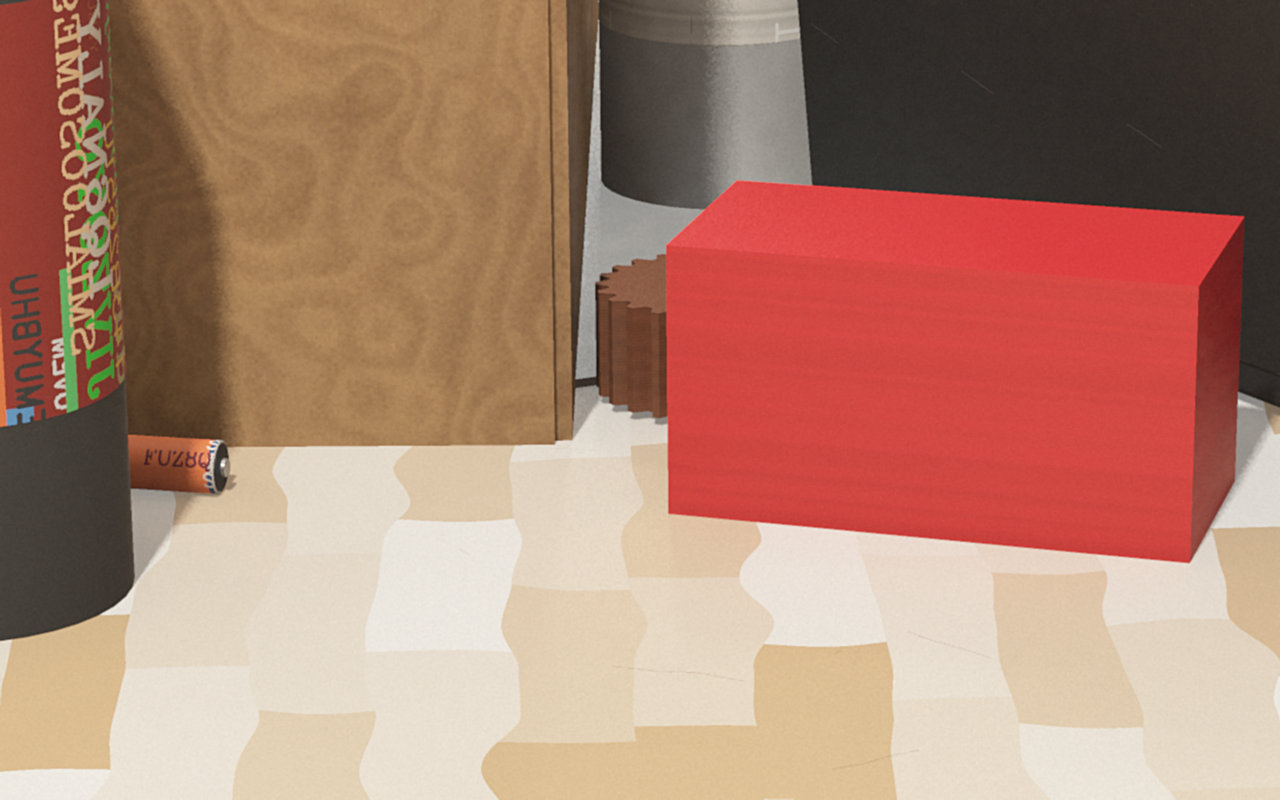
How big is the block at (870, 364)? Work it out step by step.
True span ≈ 11.0 cm
Edges: (667, 350), (1237, 391)
Apparent span = √((1237 − 667)² + (391 − 350)²) = 571 px
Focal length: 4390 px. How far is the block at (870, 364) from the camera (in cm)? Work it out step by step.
Distance = focal length × true span ÷ apparent span = 4390 × 11.0 ÷ 571 = 84.6 cm
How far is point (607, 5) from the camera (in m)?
1.04
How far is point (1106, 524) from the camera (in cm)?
81.7
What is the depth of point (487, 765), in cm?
72.6
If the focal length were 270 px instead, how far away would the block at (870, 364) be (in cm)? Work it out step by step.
Distance = focal length × true span ÷ apparent span = 270 × 11.0 ÷ 571 = 5.2 cm
